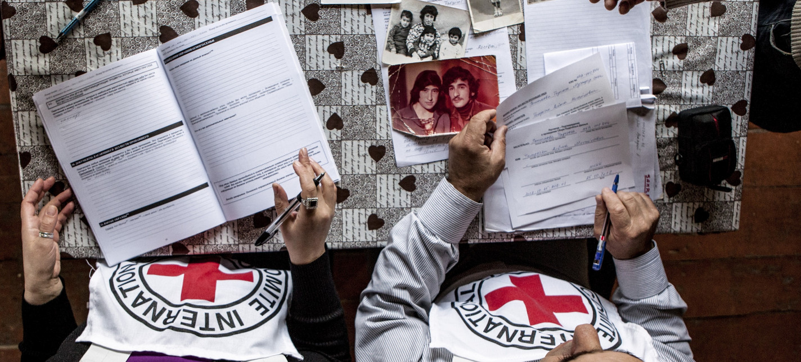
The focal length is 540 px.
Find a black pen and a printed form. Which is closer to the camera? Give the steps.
Black pen: pixel (283, 216), depth ≈ 76.6 cm
Printed form: pixel (130, 156), depth ≈ 86.1 cm
Compare the depths: 76.6 < 86.1
Closer: black pen
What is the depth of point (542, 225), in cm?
91.4
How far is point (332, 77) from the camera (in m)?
0.88
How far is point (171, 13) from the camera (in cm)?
85.5
